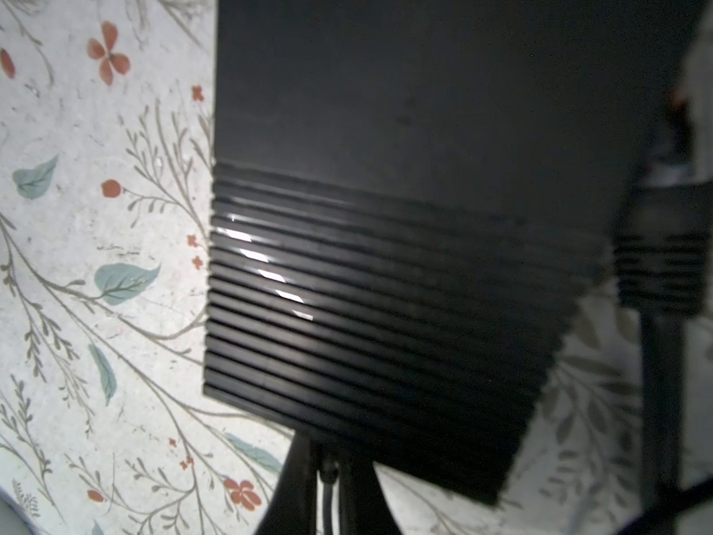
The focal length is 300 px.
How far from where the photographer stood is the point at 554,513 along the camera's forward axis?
9.0cm

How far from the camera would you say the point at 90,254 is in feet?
0.33

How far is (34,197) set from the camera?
3.83 inches

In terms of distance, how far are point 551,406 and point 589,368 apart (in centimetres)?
1.3

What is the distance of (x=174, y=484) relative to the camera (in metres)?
0.12

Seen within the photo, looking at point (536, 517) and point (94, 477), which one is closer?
point (536, 517)

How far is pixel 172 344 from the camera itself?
0.336 ft

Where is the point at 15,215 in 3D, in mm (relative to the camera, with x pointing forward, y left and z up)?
(101, 129, 18)

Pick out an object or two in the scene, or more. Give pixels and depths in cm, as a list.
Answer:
- plug [664, 241]: 5.9 cm

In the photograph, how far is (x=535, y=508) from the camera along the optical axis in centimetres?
9.1

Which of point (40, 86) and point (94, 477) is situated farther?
point (94, 477)

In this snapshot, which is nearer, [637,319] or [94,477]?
[637,319]

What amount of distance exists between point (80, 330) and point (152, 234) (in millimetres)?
59

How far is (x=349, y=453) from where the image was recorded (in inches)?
2.55

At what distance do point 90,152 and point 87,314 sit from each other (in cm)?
5.8

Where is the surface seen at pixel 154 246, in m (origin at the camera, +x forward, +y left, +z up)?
(0.093, 0.066, 0.007)

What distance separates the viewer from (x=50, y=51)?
3.18 inches

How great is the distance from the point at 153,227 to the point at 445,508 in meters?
0.12
